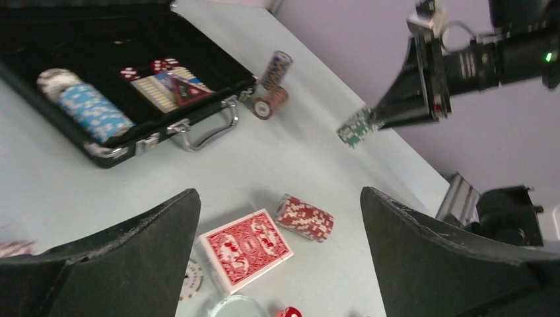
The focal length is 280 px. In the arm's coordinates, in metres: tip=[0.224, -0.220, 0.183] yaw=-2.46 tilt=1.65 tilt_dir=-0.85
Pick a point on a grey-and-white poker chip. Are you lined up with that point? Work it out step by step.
Grey-and-white poker chip: pixel (193, 274)
Where the gripper would land if lowered vertically: (193, 299)
Gap right in the image ≈ -0.006 m
Gap up in the image ≈ 0.021 m
Image right, in the arm's axes = (cos(yaw), sin(yaw)) = (cos(-2.46), sin(-2.46)) = (-0.777, -0.630)
Image up, in the arm's axes = (-sin(yaw), cos(yaw)) = (0.630, -0.777)
Move = gap right · image right + gap up · image up = -0.006 · (-0.777, -0.630) + 0.021 · (0.630, -0.777) = (0.018, -0.013) m
New position = tip + move = (0.224, -0.220) + (0.018, -0.013) = (0.242, -0.233) m
Length of the move = √(0.018² + (-0.013)²) = 0.022 m
Lined up (within 0.02 m)? 0.022 ≥ 0.02, so no
